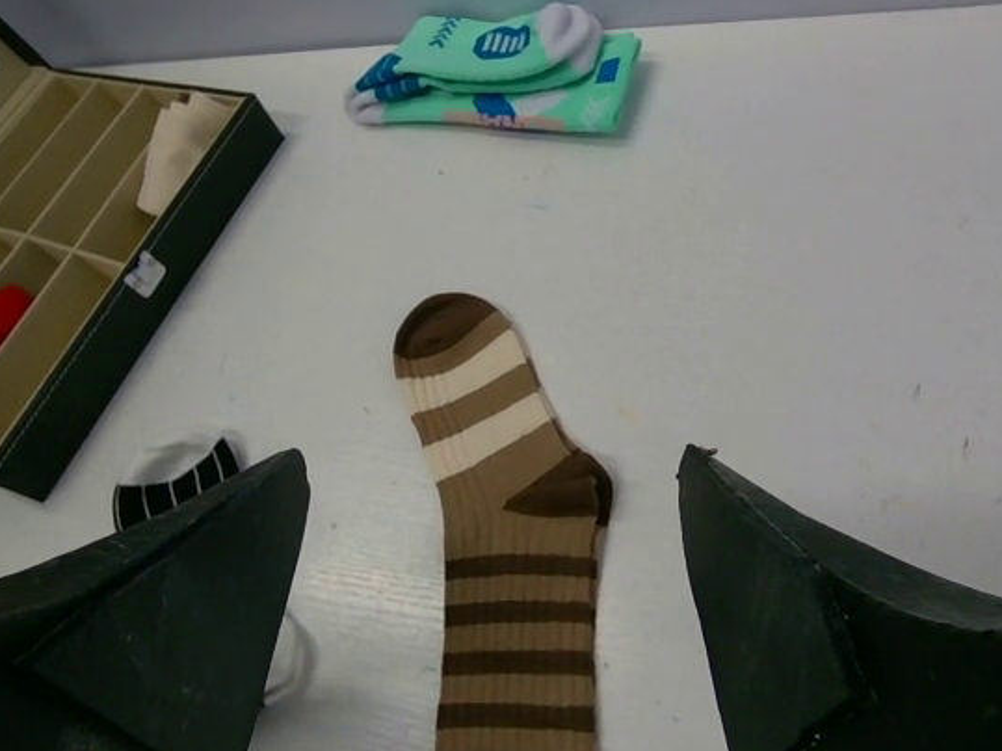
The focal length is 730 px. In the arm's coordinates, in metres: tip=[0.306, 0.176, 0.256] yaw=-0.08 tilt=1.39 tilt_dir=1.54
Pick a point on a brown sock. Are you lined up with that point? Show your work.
Brown sock: pixel (508, 588)
Where the gripper would land if lowered straight down: (645, 653)
Offset right in the picture ≈ -0.067 m
Offset up in the picture ≈ 0.034 m
Picture right, in the arm's axes = (cos(yaw), sin(yaw)) = (cos(-0.08), sin(-0.08)) = (0.997, -0.080)
Picture up, in the arm's axes = (-sin(yaw), cos(yaw)) = (0.080, 0.997)
Move = offset right × picture right + offset up × picture up = -0.067 × (0.997, -0.080) + 0.034 × (0.080, 0.997) = (-0.064, 0.039) m
Target = tip + move = (0.306, 0.176) + (-0.064, 0.039) = (0.242, 0.215) m
Distance to move = √((-0.064)² + 0.039²) = 0.075 m
Lined up (within 0.02 m)? 0.075 ≥ 0.02, so no
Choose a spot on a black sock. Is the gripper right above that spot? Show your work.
Black sock: pixel (177, 476)
Where the gripper would land if lowered straight down: (645, 653)
Offset right in the picture ≈ -0.291 m
Offset up in the picture ≈ 0.117 m
Picture right, in the arm's axes = (cos(yaw), sin(yaw)) = (cos(-0.08), sin(-0.08)) = (0.997, -0.080)
Picture up, in the arm's axes = (-sin(yaw), cos(yaw)) = (0.080, 0.997)
Move = offset right × picture right + offset up × picture up = -0.291 × (0.997, -0.080) + 0.117 × (0.080, 0.997) = (-0.281, 0.140) m
Target = tip + move = (0.306, 0.176) + (-0.281, 0.140) = (0.025, 0.316) m
Distance to move = √((-0.281)² + 0.140²) = 0.314 m
Lined up (within 0.02 m)? 0.314 ≥ 0.02, so no
